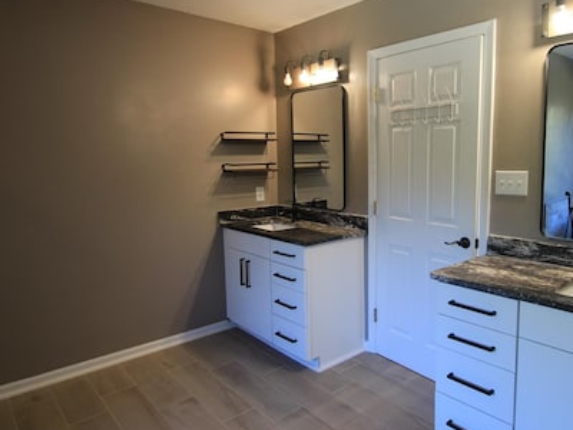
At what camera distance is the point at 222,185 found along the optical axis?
357cm

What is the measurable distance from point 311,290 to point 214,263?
1.12 m

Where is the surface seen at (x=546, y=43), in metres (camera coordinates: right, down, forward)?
(1.29, -0.85, 1.94)

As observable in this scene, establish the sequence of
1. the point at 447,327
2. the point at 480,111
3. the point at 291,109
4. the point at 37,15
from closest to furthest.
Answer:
the point at 447,327 < the point at 480,111 < the point at 37,15 < the point at 291,109

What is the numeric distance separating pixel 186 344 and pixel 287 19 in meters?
2.68

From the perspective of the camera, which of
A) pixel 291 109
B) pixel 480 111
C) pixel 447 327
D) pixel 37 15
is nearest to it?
pixel 447 327

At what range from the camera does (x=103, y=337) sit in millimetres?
3151

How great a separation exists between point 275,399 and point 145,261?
55.7 inches

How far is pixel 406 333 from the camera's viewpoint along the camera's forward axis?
2.81 metres

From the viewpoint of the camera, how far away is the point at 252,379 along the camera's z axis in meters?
2.84

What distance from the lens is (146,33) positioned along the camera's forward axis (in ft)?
10.2

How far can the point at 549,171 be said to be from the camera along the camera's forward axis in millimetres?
1987

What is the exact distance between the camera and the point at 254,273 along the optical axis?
3.23 m

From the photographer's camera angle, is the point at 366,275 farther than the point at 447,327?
Yes

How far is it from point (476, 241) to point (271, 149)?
6.68 ft

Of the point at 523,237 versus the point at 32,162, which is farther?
the point at 32,162

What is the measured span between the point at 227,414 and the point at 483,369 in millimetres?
1460

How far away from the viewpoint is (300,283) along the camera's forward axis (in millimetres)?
2790

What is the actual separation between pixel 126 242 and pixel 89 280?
338 millimetres

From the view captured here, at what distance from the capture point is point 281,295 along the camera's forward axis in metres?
2.97

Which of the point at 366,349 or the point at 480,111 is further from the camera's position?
the point at 366,349

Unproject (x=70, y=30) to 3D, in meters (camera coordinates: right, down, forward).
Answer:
(-1.37, -1.18, 2.85)

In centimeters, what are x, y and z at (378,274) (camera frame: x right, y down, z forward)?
(67, 42, 295)
